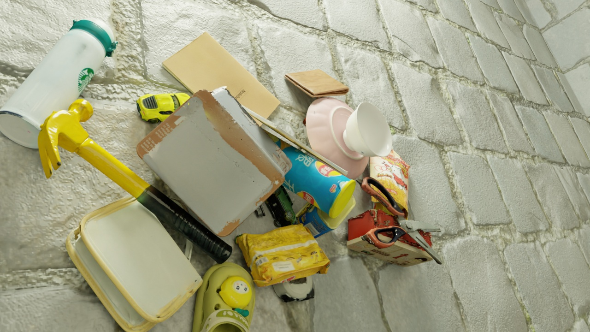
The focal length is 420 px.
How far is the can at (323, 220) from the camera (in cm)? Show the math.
Endpoints: (295, 215), (353, 207)
Real size: about 10.7 cm
Apparent size = sqrt((353 - 295)^2 + (215 - 207)^2) = 59 px
Distance = focal length * real size / apparent size = 420 * 10.7 / 59 = 76.2 cm
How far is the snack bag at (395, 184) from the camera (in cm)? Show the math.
Endpoints: (387, 155), (386, 211)
Real size: about 12.8 cm
Apparent size = sqrt((387 - 386)^2 + (211 - 155)^2) = 56 px
Distance = focal length * real size / apparent size = 420 * 12.8 / 56 = 96.0 cm
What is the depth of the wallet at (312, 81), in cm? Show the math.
Endpoints: (284, 75), (348, 90)
Real size: about 14.6 cm
Apparent size = sqrt((348 - 284)^2 + (90 - 75)^2) = 66 px
Distance = focal length * real size / apparent size = 420 * 14.6 / 66 = 92.9 cm
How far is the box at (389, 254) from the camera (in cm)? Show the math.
Endpoints: (348, 230), (432, 258)
Real size: about 17.8 cm
Apparent size = sqrt((432 - 348)^2 + (258 - 230)^2) = 89 px
Distance = focal length * real size / apparent size = 420 * 17.8 / 89 = 84.0 cm
